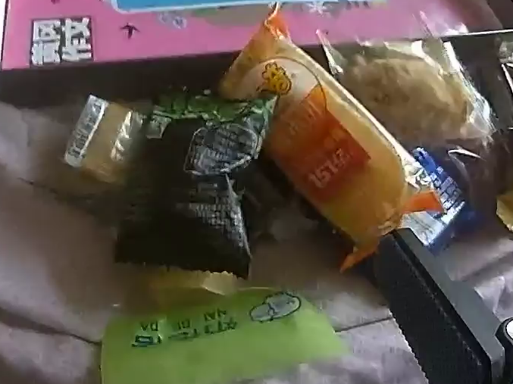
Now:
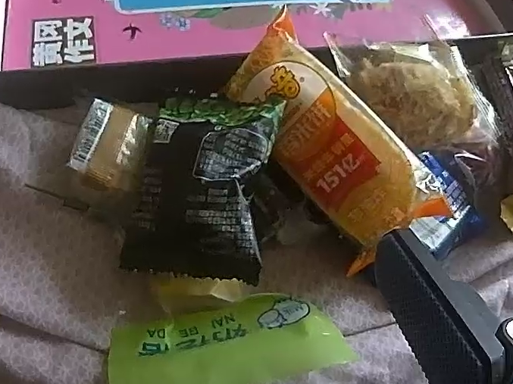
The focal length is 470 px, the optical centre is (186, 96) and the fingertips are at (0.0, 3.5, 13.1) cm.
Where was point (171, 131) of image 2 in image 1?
[163, 127]
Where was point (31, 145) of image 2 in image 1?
[28, 141]
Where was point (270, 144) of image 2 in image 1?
[260, 139]
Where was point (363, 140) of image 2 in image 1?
[353, 135]
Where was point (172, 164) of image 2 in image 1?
[164, 159]
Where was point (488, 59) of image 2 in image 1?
[484, 56]
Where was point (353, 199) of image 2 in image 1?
[344, 194]
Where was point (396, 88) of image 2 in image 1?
[389, 85]
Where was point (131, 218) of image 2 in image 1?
[125, 212]
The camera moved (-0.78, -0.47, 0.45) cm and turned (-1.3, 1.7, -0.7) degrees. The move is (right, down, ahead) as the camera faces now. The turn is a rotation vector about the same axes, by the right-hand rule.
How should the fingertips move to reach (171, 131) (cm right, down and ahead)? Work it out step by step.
Match in image 1: (163, 127)
Lens distortion: small
Corrected for the turn = (163, 127) rotated by (1.3, -1.7, 0.7) degrees = (149, 116)
Parallax in x = 149 - 171 = -22 px
Pixels from centre = 149 - 186 = -37 px
Depth = (focal length * move right - pixels from centre * move ahead) / parallax = (470 * (-0.78) - (-37) * 0.45) / (-22) = (-366.6 - (-16.65)) / (-22) = -349.95 / (-22) = 15.9 cm
Right of the camera = (x - centre x) * depth / focal length = (171 - 186) * 15.9 / 470 = -0.5 cm
Down from the camera = (y - centre y) * depth / focal length = (131 - 96) * 15.9 / 470 = 1.2 cm
Offset = (right, down, depth) - fingertips = (-0.5, 1.2, 15.9) - (0.0, 3.5, 13.1) = (-0.5, -2.3, 2.8) cm
Between the fingers? no
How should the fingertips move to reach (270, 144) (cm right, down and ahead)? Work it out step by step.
Match in image 1: (260, 139)
Lens distortion: small
Corrected for the turn = (260, 139) rotated by (1.3, -1.7, 0.7) degrees = (245, 129)
Parallax in x = 245 - 270 = -25 px
Pixels from centre = 245 - 186 = 59 px
Depth = (focal length * move right - pixels from centre * move ahead) / parallax = (470 * (-0.78) - 59 * 0.45) / (-25) = (-366.6 - 26.55) / (-25) = -393.15 / (-25) = 15.7 cm
Right of the camera = (x - centre x) * depth / focal length = (270 - 186) * 15.7 / 470 = 2.8 cm
Down from the camera = (y - centre y) * depth / focal length = (144 - 96) * 15.7 / 470 = 1.6 cm
Offset = (right, down, depth) - fingertips = (2.8, 1.6, 15.7) - (0.0, 3.5, 13.1) = (2.8, -1.9, 2.6) cm
Between the fingers? no
